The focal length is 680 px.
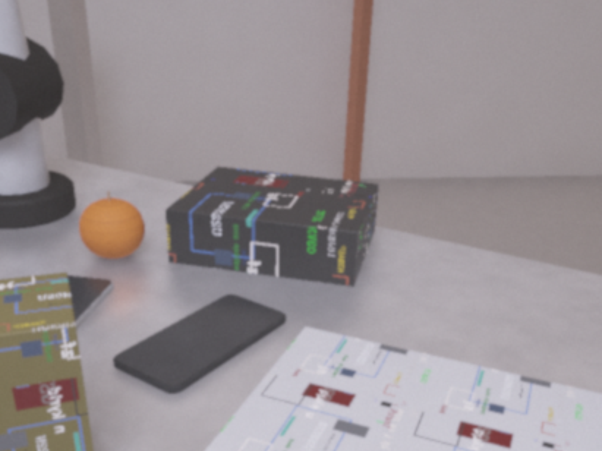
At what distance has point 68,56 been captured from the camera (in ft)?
7.593

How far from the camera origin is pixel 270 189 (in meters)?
0.816

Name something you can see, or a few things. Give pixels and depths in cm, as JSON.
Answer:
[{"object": "box", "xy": [274, 224], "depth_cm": 71.9}, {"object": "phone", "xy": [198, 343], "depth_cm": 59.2}]

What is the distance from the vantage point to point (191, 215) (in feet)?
2.421

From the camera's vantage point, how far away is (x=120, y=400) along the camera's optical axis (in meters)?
0.525

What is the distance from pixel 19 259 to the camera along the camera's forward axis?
29.88 inches

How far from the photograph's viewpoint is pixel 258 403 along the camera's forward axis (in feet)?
1.444

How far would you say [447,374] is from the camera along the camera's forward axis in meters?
0.479

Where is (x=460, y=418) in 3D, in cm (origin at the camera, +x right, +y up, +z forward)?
(10.5, -12.6, 43.1)

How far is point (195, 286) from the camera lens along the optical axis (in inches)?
28.08

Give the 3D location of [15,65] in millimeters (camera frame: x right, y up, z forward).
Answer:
(-319, 176, 801)
